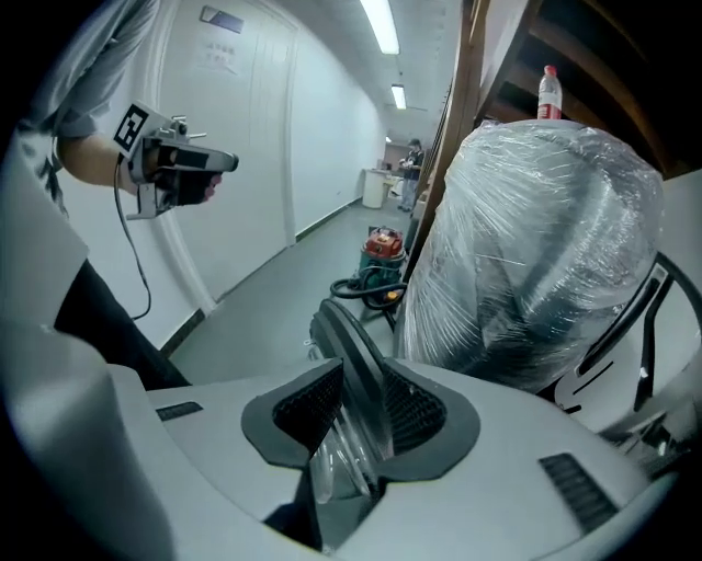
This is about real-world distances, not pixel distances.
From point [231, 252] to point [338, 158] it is 76.5 in.
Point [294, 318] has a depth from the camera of 39.3 in.
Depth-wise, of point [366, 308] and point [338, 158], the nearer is point [366, 308].
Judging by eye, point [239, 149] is 30.0 in from the camera.
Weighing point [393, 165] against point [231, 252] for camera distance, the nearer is point [231, 252].
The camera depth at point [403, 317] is 31.9 in.
